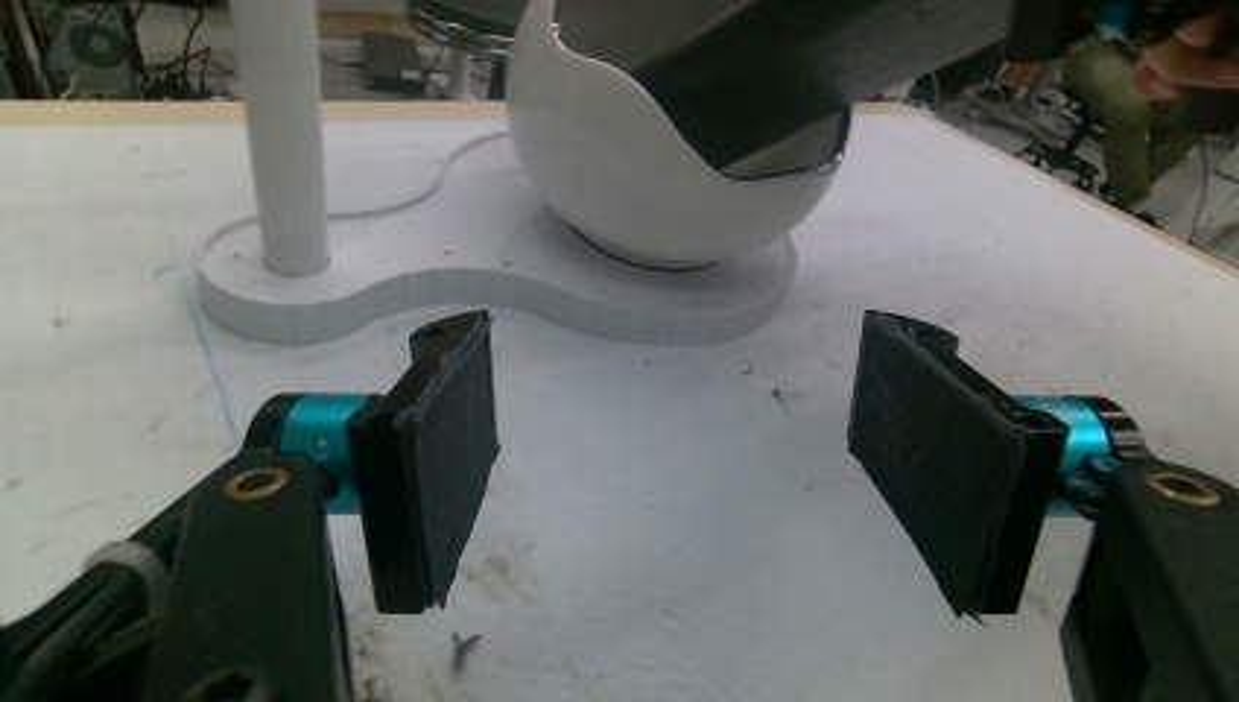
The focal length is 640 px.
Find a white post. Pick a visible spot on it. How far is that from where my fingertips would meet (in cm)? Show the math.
Where the fingertips would meet: pixel (673, 393), depth ≈ 11.4 cm
White post: pixel (290, 235), depth ≈ 19.9 cm
Ahead = object depth - fingertip depth = 19.9 - 11.4 = 8.5 cm
Right of the fingertips ≈ -11.3 cm
Down from the fingertips ≈ -4.4 cm
Total distance = √(ahead² + right² + down²) = √(8.5² + (-11.3)² + (-4.4)²) = 14.8 cm
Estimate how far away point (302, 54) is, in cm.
17.1
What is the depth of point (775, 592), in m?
0.173
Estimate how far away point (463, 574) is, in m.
0.156
